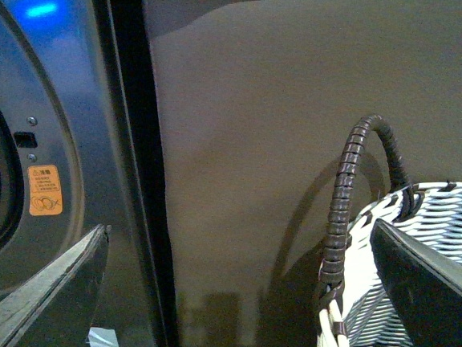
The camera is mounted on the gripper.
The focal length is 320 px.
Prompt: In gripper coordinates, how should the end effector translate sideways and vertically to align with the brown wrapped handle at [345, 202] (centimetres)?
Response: right 6.8, down 3.8

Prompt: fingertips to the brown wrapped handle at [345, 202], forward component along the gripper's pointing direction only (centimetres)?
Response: 6.2

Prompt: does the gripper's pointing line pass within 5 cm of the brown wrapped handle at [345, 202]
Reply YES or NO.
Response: NO.

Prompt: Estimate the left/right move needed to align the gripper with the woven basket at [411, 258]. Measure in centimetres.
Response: right 4.5

